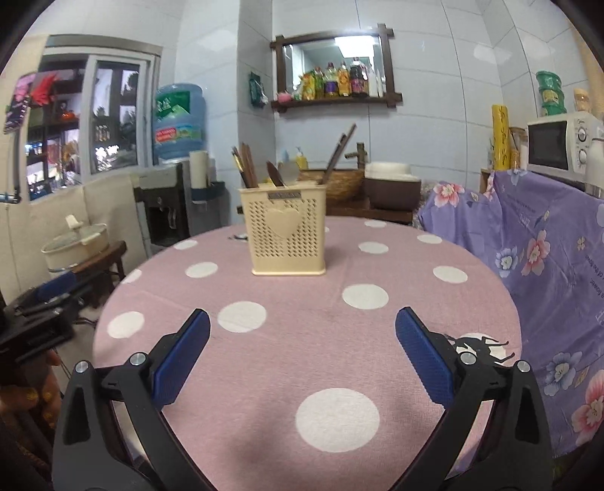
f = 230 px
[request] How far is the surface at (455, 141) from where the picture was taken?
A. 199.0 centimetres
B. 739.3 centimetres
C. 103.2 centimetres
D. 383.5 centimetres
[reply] C.
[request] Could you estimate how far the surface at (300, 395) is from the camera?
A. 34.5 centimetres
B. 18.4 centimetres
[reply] B.
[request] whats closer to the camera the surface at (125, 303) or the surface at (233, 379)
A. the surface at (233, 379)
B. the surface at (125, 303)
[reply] A.
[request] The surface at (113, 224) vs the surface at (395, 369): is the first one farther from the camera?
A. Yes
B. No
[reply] A.
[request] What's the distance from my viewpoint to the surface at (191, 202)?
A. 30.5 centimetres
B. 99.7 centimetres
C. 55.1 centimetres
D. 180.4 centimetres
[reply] B.
